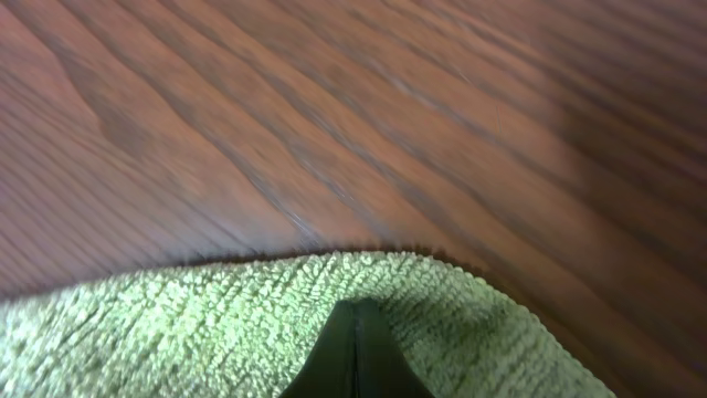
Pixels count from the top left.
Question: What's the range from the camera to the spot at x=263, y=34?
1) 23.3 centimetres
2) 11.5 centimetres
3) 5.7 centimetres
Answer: 2

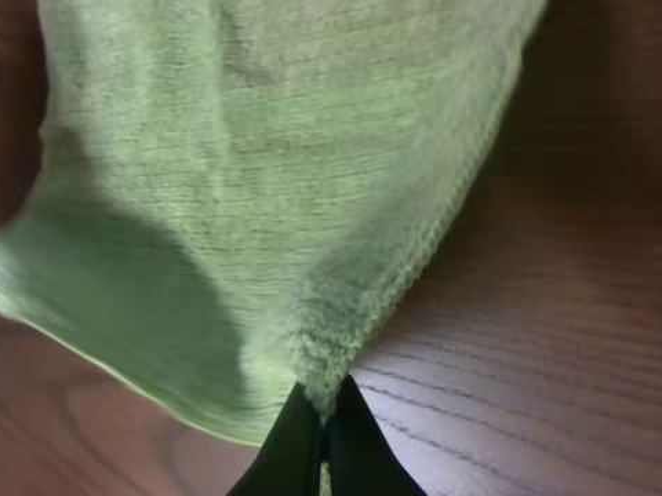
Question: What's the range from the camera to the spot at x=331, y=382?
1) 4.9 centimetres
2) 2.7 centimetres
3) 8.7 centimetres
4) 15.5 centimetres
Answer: 3

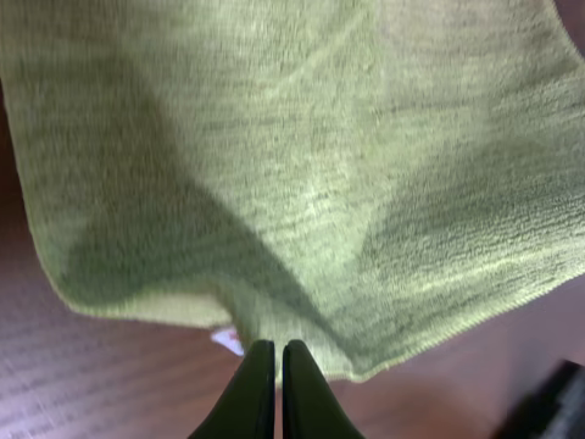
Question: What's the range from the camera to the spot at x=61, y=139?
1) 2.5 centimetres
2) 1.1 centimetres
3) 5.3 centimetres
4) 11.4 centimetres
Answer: 4

